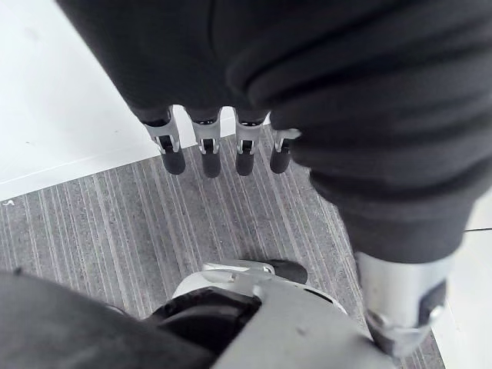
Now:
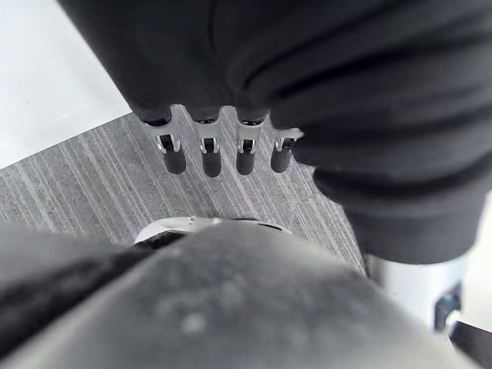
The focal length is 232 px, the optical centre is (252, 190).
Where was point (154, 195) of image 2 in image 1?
[204, 222]
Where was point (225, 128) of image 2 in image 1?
hidden
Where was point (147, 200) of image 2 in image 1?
[196, 226]
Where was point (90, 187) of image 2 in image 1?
[150, 206]
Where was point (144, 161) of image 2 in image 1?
[201, 190]
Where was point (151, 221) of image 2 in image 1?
[197, 247]
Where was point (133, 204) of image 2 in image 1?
[183, 228]
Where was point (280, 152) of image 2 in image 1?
on the gripper
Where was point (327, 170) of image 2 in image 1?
on the gripper
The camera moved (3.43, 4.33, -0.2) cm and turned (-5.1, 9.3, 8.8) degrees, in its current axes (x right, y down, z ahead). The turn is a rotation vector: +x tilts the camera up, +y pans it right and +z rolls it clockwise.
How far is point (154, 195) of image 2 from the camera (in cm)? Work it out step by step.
Same point in image 1: (204, 222)
Lens distortion: small
With the camera's turn undone = (204, 222) rotated by (5.1, -9.3, -8.8) degrees = (168, 212)
Parallax in y = 212 − 195 = 17 px
Pixels from centre = 212 − 190 = 22 px
Depth = (focal length × move down − pixels from centre × move ahead) ÷ parallax = (232 × 4.33 − 22 × (-0.2)) ÷ 17 = (1004.56 − (-4.4)) ÷ 17 = 1008.96 ÷ 17 = 59.4 cm
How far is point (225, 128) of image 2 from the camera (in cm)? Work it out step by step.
Same point in image 1: hidden, so can't triangulate
Depth ≈ 61.9 cm
